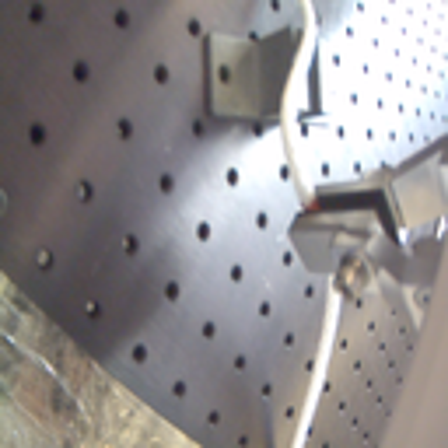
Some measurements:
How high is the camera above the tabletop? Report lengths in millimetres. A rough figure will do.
140 millimeters.
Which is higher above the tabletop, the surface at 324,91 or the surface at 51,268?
The surface at 324,91.
